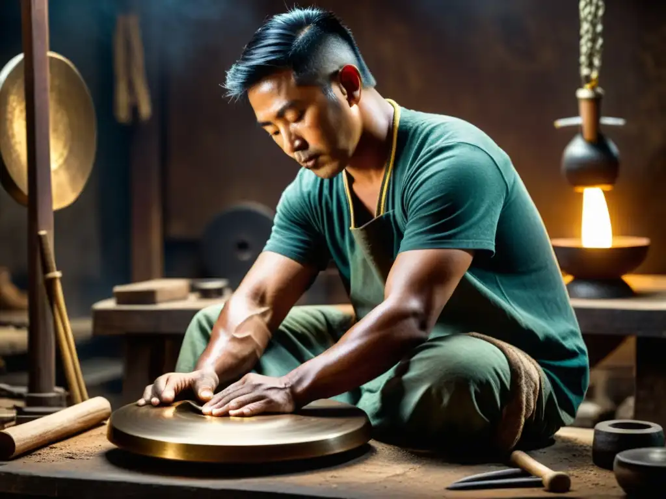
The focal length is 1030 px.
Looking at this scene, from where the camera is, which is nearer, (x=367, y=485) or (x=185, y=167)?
(x=367, y=485)

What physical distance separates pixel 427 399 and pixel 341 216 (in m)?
0.84

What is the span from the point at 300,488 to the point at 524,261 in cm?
116

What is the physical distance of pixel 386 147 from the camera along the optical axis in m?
3.58

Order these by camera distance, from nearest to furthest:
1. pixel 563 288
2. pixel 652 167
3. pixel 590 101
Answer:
pixel 563 288, pixel 590 101, pixel 652 167

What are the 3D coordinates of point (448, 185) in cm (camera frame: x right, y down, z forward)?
(36, -20, 326)

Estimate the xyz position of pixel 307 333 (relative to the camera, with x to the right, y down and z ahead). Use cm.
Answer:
(-10, 32, 389)

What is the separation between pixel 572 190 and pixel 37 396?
4.08 metres

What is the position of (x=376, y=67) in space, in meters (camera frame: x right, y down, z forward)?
(0.31, -1.27, 7.20)

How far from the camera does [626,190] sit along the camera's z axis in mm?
6836

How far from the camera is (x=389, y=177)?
3537mm

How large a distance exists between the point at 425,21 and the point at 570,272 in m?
2.49

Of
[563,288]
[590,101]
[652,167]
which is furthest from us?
[652,167]

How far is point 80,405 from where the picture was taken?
372 cm

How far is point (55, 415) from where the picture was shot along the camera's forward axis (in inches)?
141

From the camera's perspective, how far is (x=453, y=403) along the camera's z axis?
317 cm

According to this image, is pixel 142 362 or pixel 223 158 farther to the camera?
pixel 223 158

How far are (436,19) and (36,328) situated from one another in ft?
13.0

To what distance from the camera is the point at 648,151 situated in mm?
6801

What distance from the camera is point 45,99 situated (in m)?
4.22

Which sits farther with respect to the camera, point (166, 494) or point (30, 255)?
point (30, 255)

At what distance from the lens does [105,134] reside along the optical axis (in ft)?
24.8

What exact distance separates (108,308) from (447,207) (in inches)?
108
